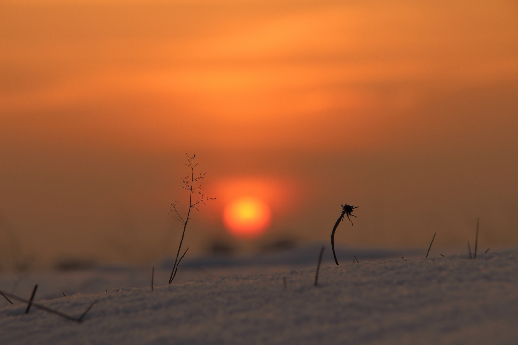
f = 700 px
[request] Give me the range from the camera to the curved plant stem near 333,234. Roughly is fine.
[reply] Approx. 99 cm.
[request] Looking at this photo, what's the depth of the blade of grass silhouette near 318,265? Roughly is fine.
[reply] Approx. 79 cm.
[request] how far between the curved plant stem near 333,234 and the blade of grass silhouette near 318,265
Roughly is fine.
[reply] Approx. 20 cm.
